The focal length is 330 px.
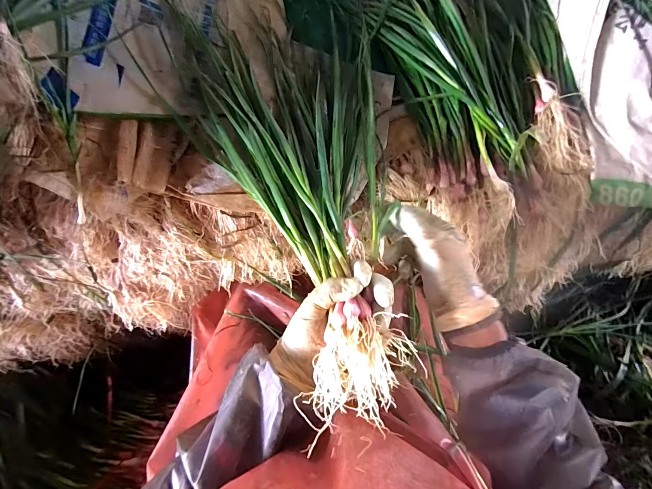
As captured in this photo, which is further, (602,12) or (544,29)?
(544,29)

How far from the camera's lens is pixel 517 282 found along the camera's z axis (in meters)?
0.53

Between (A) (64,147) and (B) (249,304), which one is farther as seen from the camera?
(B) (249,304)

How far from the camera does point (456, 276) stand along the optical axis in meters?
0.31

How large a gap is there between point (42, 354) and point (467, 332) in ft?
2.16

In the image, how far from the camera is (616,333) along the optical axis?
63.3 cm

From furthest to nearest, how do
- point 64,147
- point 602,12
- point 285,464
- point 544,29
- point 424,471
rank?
point 544,29
point 602,12
point 64,147
point 285,464
point 424,471

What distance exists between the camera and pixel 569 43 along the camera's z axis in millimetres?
452

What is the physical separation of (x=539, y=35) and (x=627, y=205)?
0.873 feet

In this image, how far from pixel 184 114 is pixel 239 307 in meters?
0.27

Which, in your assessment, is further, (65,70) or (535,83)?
(535,83)

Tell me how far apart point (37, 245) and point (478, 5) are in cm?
67.8

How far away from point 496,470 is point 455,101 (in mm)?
401

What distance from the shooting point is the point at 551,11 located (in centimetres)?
47.4

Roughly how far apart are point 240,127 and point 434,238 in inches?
9.52

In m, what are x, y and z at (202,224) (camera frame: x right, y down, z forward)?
(-0.153, -0.025, 0.407)

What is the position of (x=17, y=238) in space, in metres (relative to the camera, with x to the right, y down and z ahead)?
(-0.365, -0.007, 0.390)

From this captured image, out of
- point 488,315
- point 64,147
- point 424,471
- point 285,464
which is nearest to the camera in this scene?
point 424,471

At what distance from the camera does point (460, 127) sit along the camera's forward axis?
0.42 meters

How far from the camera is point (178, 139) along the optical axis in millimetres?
390

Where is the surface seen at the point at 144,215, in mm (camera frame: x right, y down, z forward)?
(-219, -35, 396)

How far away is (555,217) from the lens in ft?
1.42

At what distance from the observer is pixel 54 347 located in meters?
0.54
